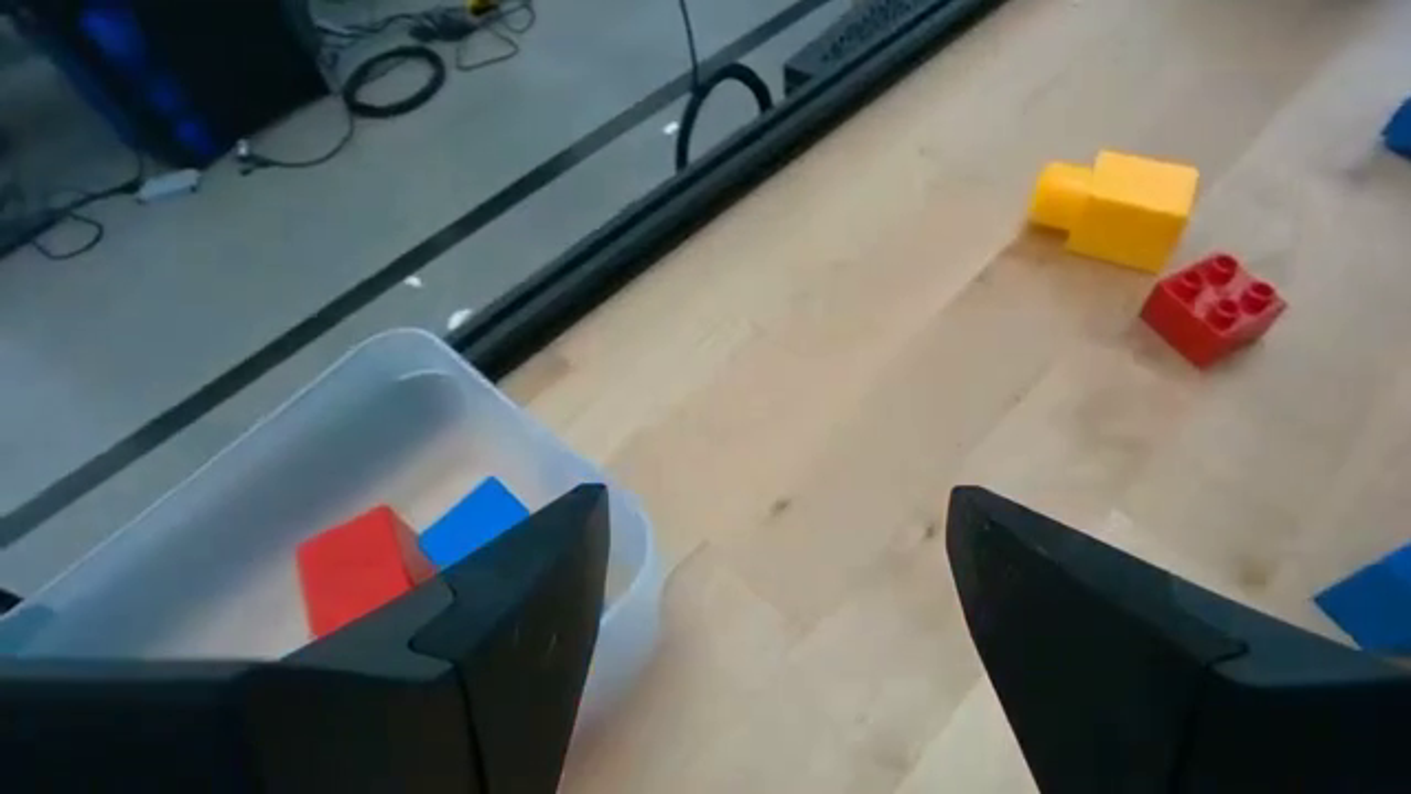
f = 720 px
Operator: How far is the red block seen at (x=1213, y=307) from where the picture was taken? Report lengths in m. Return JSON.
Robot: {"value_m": 0.257}
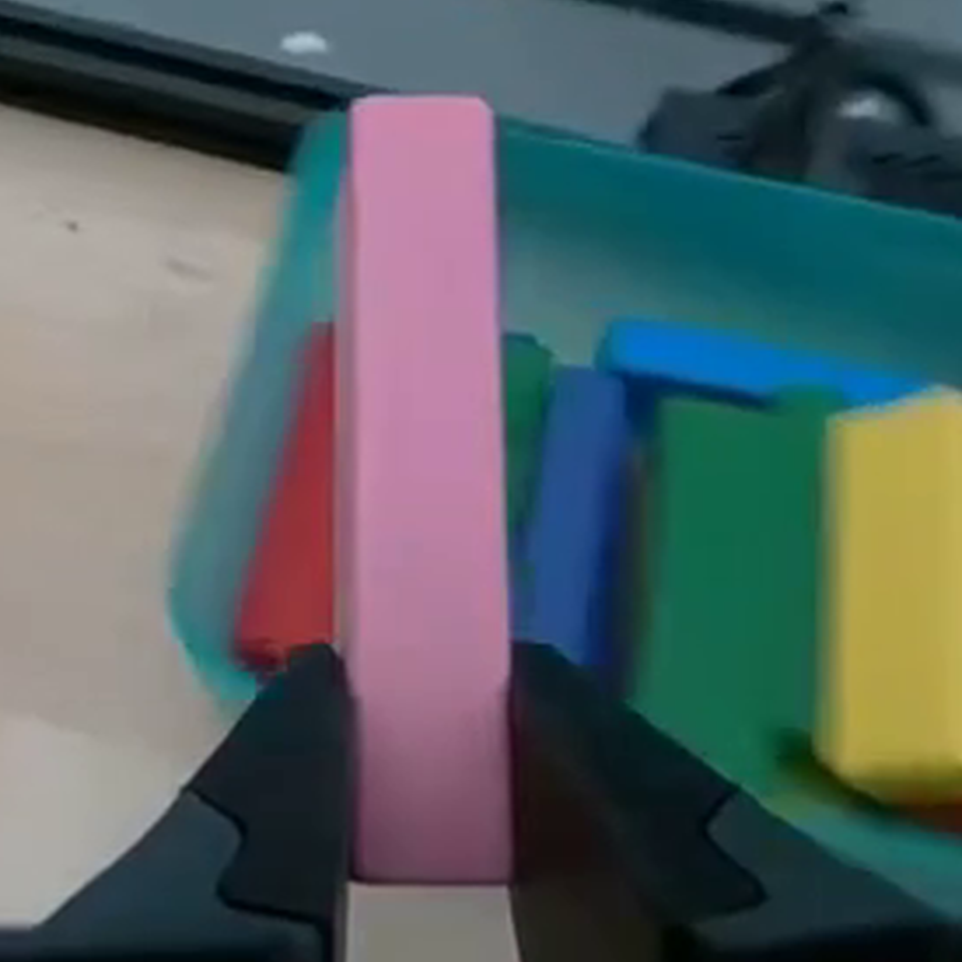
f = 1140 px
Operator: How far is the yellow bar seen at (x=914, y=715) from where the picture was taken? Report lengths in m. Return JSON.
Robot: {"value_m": 0.188}
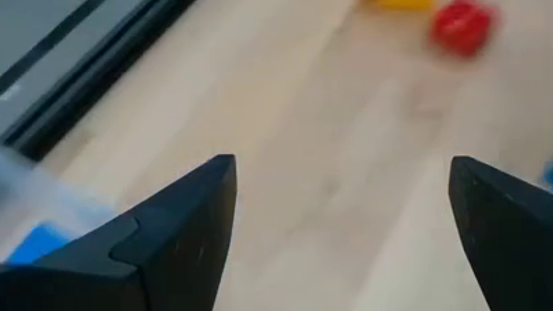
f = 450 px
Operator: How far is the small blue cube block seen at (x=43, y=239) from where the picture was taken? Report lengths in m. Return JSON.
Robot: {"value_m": 0.209}
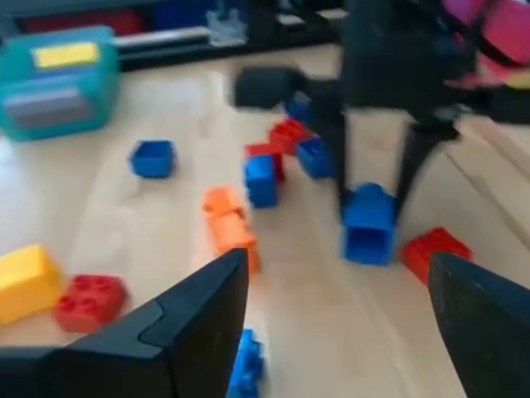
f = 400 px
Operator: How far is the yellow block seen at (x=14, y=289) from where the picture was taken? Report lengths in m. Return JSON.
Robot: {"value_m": 0.249}
